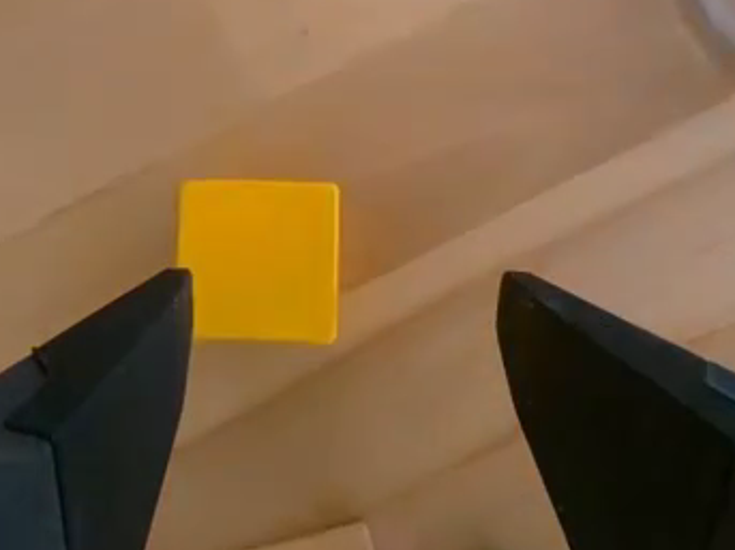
estimated width of the small yellow block - 3.1 centimeters
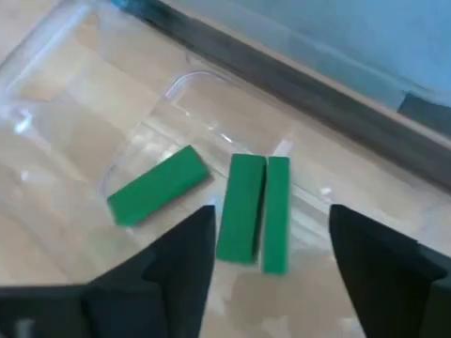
estimated width of the green block @ (180, 172) - 2.7 centimeters
